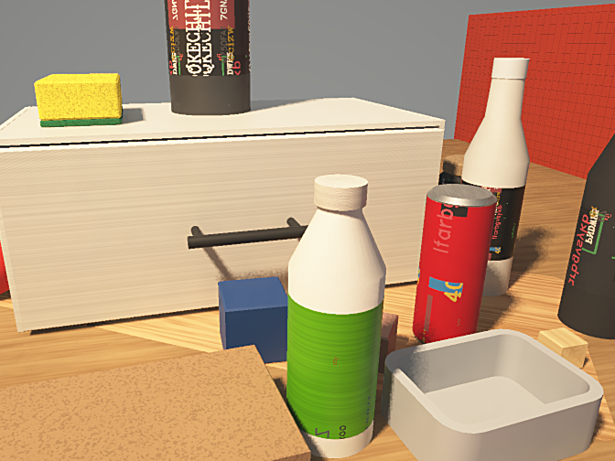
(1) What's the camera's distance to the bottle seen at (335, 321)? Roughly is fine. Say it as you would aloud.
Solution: two hundred ninety-five millimetres
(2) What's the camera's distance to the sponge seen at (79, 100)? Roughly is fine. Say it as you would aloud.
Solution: four hundred fifty-one millimetres
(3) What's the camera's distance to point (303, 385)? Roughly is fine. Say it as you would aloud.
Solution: three hundred seventeen millimetres
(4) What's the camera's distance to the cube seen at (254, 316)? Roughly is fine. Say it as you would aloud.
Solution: four hundred one millimetres
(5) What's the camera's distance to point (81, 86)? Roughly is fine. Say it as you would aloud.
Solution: four hundred forty-eight millimetres
